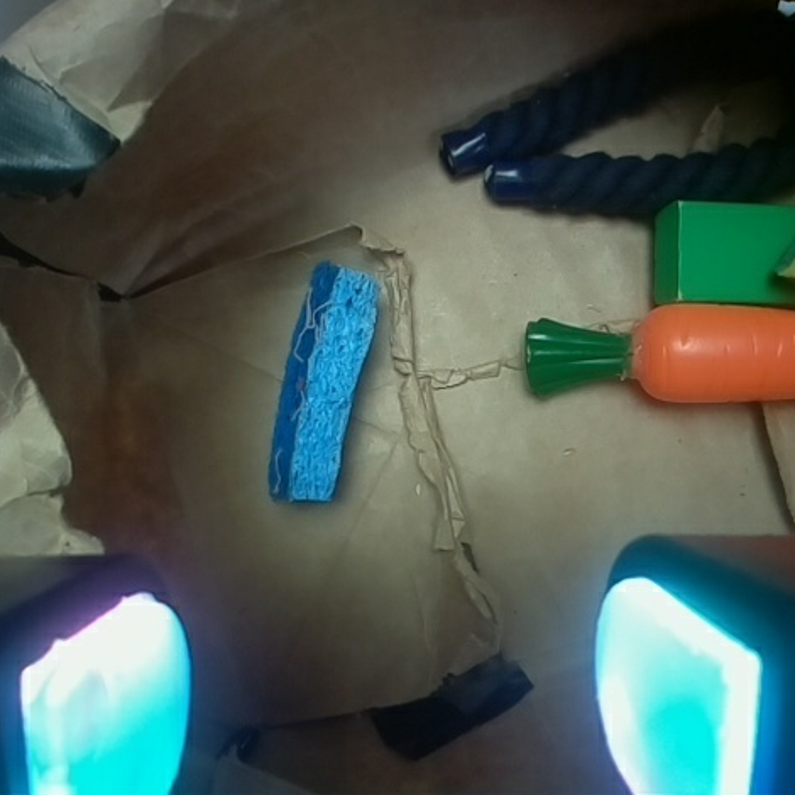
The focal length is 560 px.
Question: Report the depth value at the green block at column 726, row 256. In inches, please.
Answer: Roughly 6.1 in from the viewpoint.

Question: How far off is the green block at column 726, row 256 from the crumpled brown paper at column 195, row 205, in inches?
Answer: That's roughly 6.3 in.

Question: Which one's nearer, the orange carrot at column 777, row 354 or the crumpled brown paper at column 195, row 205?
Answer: Should be the orange carrot.

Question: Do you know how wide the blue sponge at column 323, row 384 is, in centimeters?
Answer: Roughly 2.1 cm.

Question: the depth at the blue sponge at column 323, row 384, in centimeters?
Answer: The blue sponge at column 323, row 384 sits about 16.0 cm away.

